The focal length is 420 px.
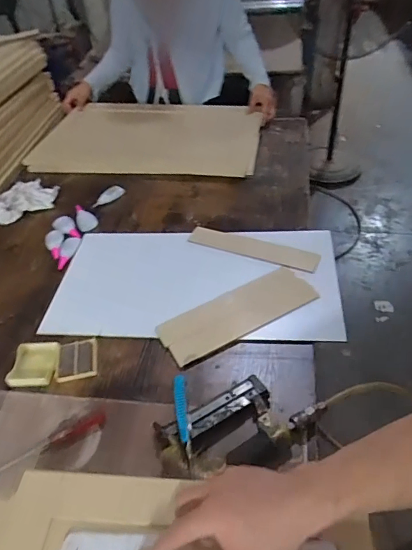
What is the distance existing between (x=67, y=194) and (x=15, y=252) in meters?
0.292

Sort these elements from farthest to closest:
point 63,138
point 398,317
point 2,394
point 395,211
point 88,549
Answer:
1. point 395,211
2. point 398,317
3. point 63,138
4. point 2,394
5. point 88,549

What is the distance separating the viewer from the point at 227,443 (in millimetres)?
591

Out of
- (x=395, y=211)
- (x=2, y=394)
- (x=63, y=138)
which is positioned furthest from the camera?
(x=395, y=211)

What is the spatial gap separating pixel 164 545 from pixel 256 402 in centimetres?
27.3

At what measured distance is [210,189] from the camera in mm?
1082

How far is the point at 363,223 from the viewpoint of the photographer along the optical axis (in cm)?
232.8

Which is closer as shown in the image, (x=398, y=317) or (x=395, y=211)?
(x=398, y=317)

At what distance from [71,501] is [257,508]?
224 mm

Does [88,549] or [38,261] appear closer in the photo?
[88,549]

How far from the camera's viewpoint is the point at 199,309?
0.774m

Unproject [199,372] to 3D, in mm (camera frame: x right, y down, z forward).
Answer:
(-10, 163, 706)

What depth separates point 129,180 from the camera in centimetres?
119.9

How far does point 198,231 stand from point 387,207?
1.839 m

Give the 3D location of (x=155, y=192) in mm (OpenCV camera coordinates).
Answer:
(-134, -219, 1120)

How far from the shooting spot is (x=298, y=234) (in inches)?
36.75

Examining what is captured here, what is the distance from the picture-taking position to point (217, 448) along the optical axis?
586mm

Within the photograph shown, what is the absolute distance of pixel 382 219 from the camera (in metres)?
2.362

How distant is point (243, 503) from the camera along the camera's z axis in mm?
396

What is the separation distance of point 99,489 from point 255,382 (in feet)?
0.925

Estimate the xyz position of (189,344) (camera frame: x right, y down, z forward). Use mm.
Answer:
(-30, 125, 758)

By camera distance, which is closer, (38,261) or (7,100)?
(38,261)

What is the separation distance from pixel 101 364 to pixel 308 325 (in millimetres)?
369
